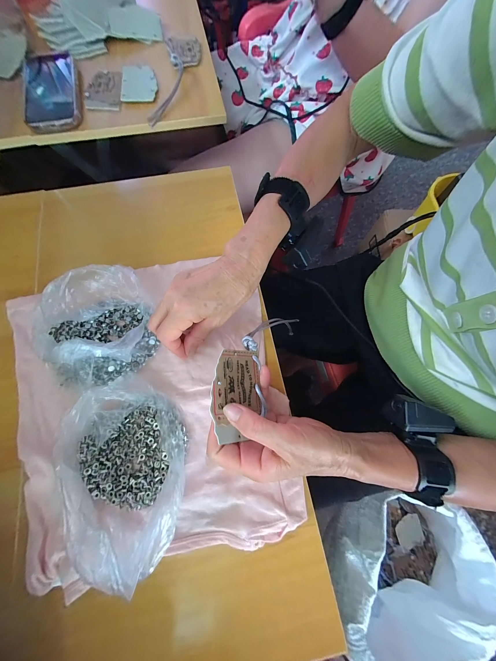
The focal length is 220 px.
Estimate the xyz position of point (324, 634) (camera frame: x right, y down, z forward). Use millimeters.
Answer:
(69, 275, 202)

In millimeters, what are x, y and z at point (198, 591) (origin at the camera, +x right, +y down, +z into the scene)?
(-47, 247, 211)

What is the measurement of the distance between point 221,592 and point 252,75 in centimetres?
91.0

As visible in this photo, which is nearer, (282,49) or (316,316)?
(316,316)

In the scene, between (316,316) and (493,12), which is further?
(316,316)

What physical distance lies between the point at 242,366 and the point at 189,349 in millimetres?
71

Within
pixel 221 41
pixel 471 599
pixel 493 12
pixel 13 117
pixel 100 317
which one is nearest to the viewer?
pixel 493 12

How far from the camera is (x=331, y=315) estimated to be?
1.290 feet

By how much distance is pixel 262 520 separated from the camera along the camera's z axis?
0.216 m

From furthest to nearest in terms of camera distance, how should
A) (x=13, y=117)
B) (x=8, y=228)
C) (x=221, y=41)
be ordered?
1. (x=221, y=41)
2. (x=13, y=117)
3. (x=8, y=228)

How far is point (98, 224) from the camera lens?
32.2 cm

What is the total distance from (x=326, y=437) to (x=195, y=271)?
0.207 metres

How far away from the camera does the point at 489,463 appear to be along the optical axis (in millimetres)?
227

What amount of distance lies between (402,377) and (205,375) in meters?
0.287

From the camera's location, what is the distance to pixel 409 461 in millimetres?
213

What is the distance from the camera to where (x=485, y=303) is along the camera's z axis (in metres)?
0.203

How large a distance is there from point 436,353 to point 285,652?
33.0 centimetres

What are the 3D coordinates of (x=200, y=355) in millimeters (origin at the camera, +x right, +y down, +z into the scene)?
(-58, 31, 275)

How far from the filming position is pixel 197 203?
34.7 cm

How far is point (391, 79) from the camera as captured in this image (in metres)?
0.196

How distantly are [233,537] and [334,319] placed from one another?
0.331 m

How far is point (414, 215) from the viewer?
0.565 meters

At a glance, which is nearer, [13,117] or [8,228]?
[8,228]
